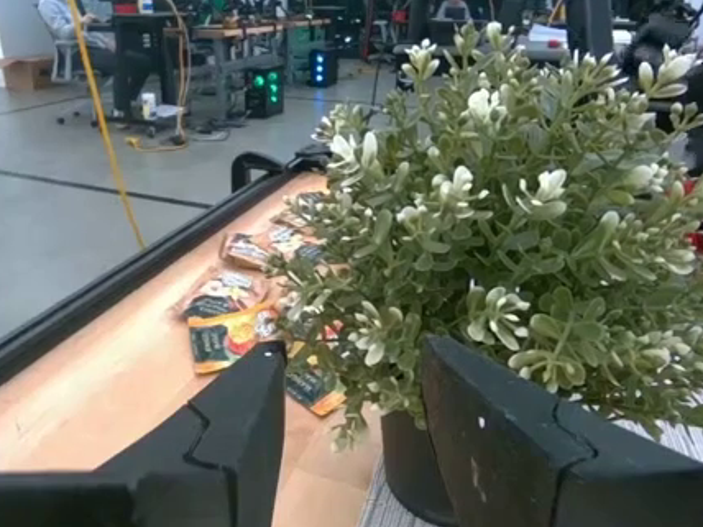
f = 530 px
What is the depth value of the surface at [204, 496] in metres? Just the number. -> 0.05
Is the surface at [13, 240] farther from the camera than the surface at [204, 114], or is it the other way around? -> surface at [204, 114]
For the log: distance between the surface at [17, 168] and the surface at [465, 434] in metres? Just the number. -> 4.23
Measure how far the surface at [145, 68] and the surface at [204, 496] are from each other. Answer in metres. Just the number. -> 5.18
